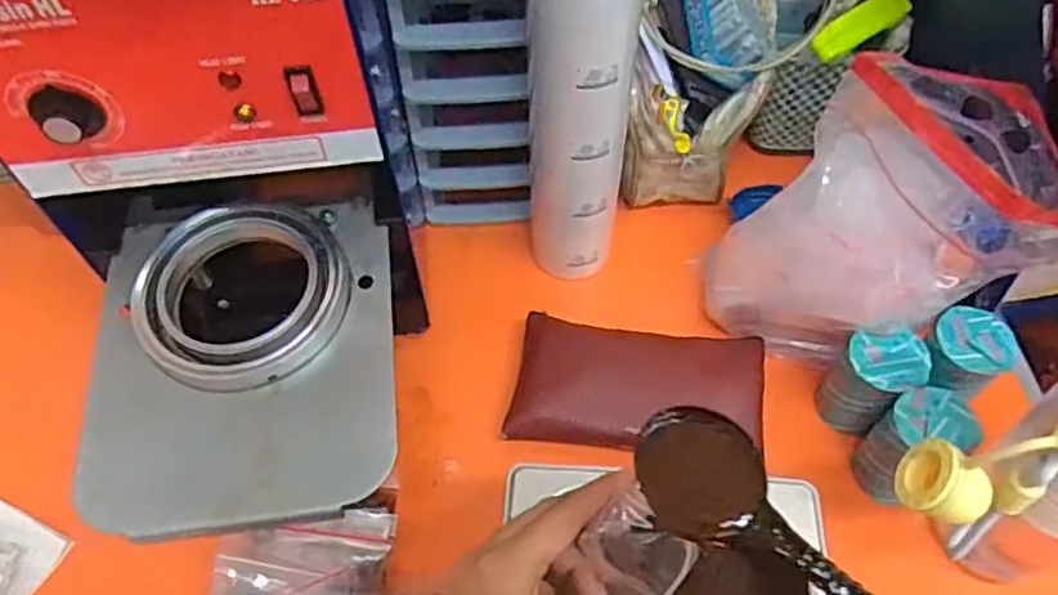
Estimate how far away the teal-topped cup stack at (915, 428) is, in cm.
50.8
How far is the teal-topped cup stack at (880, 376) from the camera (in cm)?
52.5
